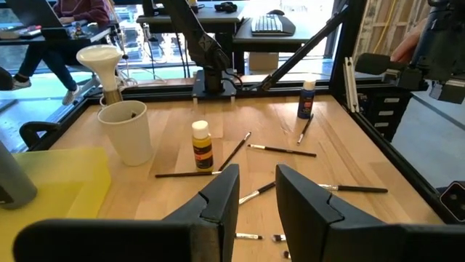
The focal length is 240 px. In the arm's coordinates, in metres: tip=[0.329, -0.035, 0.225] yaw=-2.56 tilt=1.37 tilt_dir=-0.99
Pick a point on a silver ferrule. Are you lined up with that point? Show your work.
Silver ferrule: at (248, 197)
Spot straight below the gripper: below the picture
Error right in the picture ≈ 0.011 m
Error up in the picture ≈ 0.194 m
Picture right, in the arm's axes = (cos(yaw), sin(yaw)) = (cos(-2.56), sin(-2.56)) = (-0.836, -0.549)
Picture up, in the arm's axes = (-sin(yaw), cos(yaw)) = (0.549, -0.836)
Move = error right × picture right + error up × picture up = 0.011 × (-0.836, -0.549) + 0.194 × (0.549, -0.836) = (0.097, -0.168) m
New position = tip + move = (0.329, -0.035) + (0.097, -0.168) = (0.426, -0.203) m
Length of the move = √(0.097² + (-0.168)²) = 0.194 m
Lined up (within 0.02 m)? 0.194 ≥ 0.02, so no
